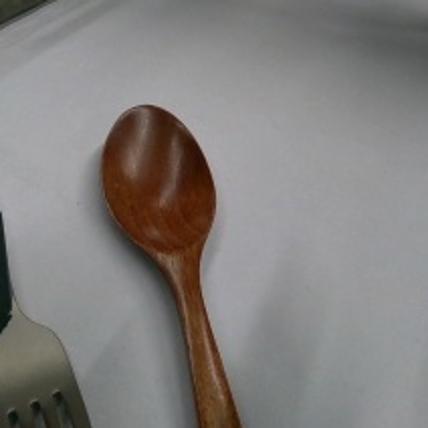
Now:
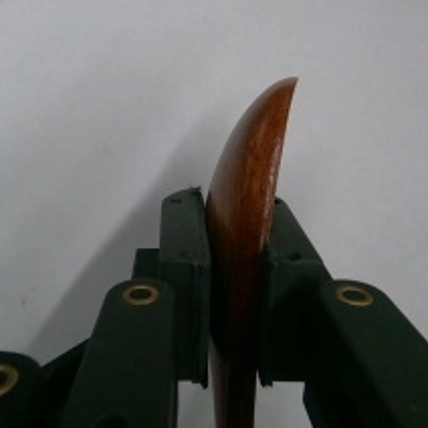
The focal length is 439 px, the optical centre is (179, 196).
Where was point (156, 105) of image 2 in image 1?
[166, 103]
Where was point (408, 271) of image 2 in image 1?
[346, 203]
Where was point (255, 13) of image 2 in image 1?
[233, 59]
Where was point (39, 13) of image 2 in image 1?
[86, 50]
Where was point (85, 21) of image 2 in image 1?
[117, 56]
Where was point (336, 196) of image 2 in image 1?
[293, 159]
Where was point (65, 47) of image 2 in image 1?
[104, 69]
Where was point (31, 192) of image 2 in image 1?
[82, 144]
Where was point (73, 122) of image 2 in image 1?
[110, 109]
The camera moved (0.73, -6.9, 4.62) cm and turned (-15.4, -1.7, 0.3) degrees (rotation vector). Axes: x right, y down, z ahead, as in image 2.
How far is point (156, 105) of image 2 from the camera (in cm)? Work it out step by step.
Same point in image 1: (166, 103)
Lens distortion: small
Corrected for the turn = (166, 103) rotated by (15.4, 1.7, -0.3) degrees = (178, -31)
Shift in y = -31 - 105 = -136 px
Pixels from centre = -31 - 196 = -227 px
Depth = (focal length × move down - pixels from centre × move ahead) / shift = (439 × (-6.9) - (-227) × 4.62) / (-136) = (-3029.1 - (-1048.74)) / (-136) = -1980.36 / (-136) = 14.6 cm
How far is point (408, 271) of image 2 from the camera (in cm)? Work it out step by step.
Same point in image 1: (346, 203)
Lens distortion: small
Corrected for the turn = (346, 203) rotated by (15.4, 1.7, -0.3) degrees = (367, 81)
Shift in y = 81 - 271 = -190 px
Pixels from centre = 81 - 196 = -115 px
Depth = (focal length × move down - pixels from centre × move ahead) / shift = (439 × (-6.9) - (-115) × 4.62) / (-190) = (-3029.1 - (-531.3)) / (-190) = -2497.8 / (-190) = 13.1 cm
